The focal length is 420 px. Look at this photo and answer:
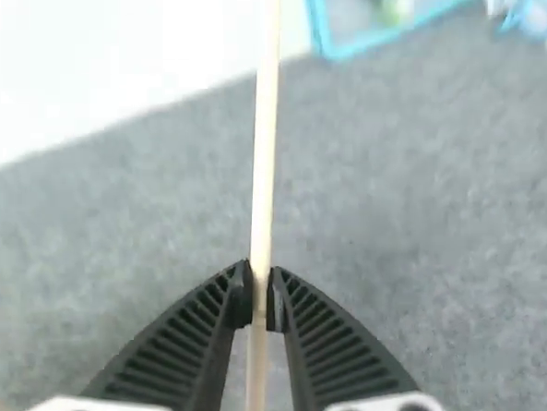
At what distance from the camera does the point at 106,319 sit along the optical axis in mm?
324

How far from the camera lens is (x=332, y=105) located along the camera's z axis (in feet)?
1.387

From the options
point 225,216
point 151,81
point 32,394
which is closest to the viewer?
point 32,394

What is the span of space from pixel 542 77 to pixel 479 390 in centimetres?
31.5

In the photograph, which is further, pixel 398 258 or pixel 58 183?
pixel 58 183

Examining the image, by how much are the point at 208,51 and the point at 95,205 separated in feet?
0.623

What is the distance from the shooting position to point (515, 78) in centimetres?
41.4

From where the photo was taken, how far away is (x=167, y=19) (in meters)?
0.389

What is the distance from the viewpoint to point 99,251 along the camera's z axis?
361mm

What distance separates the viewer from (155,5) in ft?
1.229

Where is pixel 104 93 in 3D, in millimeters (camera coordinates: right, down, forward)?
(-169, -112, 423)

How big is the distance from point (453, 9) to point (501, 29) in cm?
6.1

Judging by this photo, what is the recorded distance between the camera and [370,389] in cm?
8.3

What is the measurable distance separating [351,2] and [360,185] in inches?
8.37

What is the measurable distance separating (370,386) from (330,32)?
1.451ft

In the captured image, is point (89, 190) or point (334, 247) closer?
point (334, 247)

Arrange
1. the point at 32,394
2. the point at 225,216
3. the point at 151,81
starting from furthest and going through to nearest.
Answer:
the point at 151,81, the point at 225,216, the point at 32,394

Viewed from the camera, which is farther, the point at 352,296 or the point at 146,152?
the point at 146,152

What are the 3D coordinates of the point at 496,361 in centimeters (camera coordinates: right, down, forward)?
(14.4, 10.1, 27.2)

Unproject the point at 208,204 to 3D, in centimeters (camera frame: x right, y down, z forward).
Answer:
(-5.8, -0.1, 37.4)

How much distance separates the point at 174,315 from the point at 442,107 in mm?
375

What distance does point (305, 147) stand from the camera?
395 mm

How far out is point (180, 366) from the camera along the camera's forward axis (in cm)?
8.9
